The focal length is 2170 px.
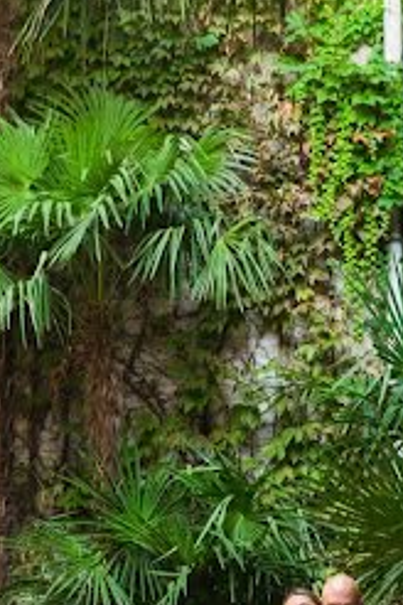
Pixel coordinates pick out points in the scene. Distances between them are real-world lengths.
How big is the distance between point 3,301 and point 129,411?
1833mm

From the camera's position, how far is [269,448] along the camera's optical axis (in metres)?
15.6

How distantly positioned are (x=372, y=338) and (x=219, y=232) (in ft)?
5.36

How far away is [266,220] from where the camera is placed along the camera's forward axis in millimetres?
16160

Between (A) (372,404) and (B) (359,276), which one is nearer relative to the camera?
(A) (372,404)

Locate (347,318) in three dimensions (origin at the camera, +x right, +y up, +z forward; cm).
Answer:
(108, -12, 1603)

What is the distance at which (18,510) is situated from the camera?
15.5 meters

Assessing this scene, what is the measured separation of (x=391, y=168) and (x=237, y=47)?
60.0 inches

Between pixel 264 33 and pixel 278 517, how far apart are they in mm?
4232

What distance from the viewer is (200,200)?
1533cm

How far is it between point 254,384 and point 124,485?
1790 millimetres

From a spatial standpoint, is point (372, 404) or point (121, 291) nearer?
point (372, 404)

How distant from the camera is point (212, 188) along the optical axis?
49.8ft

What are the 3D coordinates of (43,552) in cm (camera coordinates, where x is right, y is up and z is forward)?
(-105, -165, 1440)

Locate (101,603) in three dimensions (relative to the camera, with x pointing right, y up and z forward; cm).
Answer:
(-63, -190, 1371)

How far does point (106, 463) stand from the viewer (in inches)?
602

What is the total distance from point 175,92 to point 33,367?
233 centimetres

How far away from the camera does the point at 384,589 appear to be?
9357 millimetres

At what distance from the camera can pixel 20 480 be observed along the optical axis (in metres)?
15.7

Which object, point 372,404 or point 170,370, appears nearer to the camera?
point 372,404

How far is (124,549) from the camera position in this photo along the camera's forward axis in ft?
45.5
